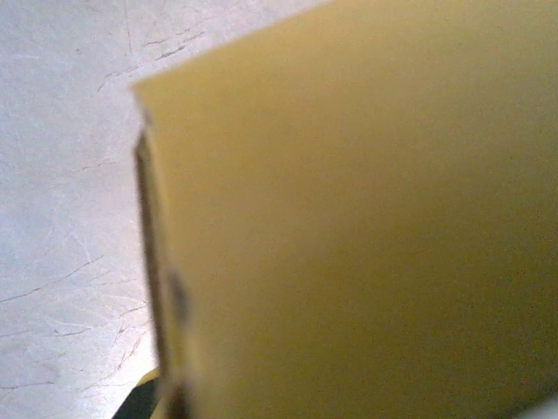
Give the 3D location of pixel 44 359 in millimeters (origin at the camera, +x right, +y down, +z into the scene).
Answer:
(-95, 62, 141)

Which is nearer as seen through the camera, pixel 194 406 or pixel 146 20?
pixel 194 406

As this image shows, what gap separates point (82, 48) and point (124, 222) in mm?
59

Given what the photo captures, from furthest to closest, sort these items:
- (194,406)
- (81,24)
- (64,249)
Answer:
(64,249)
(81,24)
(194,406)

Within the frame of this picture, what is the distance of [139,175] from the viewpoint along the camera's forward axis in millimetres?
123

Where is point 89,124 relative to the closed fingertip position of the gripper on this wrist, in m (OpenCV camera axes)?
(-0.063, -0.064, 0.022)

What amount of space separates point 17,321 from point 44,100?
0.087 meters

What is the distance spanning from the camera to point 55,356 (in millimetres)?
141

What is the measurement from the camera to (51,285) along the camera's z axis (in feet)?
0.430

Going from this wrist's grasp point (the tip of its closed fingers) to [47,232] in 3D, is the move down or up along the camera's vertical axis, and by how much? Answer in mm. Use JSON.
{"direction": "up", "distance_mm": 27}

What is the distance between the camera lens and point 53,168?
11.8cm

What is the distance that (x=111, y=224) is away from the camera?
12.7 cm

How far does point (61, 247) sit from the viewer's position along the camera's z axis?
0.417 feet

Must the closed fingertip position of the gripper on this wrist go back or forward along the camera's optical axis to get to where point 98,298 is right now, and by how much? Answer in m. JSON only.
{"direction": "forward", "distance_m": 0.043}

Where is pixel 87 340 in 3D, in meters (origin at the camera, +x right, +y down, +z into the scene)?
(-0.077, 0.054, 0.141)

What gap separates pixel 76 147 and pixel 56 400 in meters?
0.112

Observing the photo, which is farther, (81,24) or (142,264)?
(142,264)

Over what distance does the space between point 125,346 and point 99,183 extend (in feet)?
0.234

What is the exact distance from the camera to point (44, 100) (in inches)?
4.37

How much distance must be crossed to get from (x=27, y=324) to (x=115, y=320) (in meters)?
0.033

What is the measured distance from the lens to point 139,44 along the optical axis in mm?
110

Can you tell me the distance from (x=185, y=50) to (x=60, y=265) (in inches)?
3.62

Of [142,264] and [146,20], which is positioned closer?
[146,20]

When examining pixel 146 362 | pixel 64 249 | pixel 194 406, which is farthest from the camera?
pixel 146 362

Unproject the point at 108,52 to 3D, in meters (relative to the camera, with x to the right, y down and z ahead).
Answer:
(-0.053, -0.051, 0.109)

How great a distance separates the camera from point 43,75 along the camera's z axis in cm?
10.9

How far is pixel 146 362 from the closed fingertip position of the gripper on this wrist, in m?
0.085
